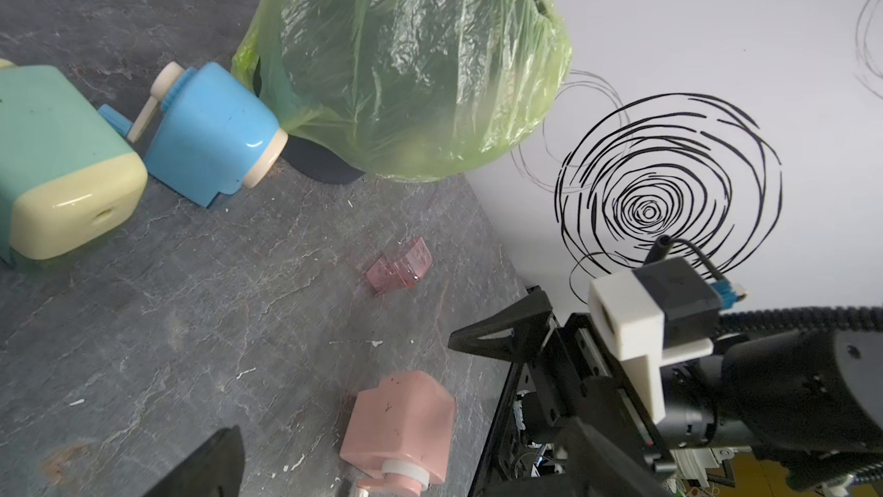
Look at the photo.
Input: In the tool frame, what's the up-or-down component of the offset to the green bag at pixel (406, 41) from the tool axis? [cm] Round it.
Output: up: 10
Input: How far must the end effector move forward until its tips are level with the green bag at pixel (406, 41)? [cm] Round it.
Output: 17
